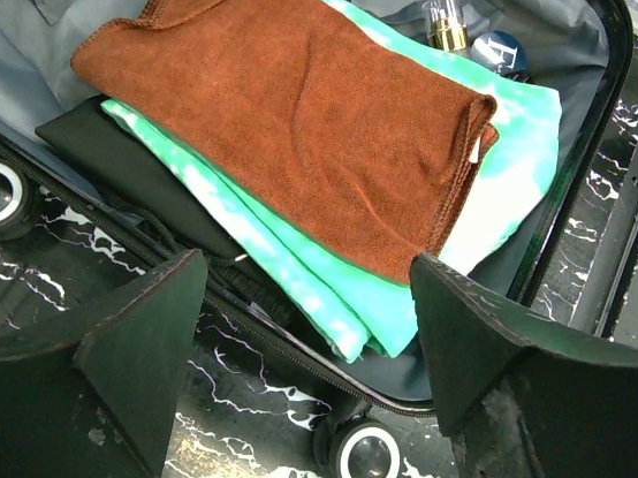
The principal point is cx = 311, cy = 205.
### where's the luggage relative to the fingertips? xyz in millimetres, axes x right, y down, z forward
(-205, -149, 162)

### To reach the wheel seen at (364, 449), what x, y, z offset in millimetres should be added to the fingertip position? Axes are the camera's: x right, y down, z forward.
(39, 153, 166)

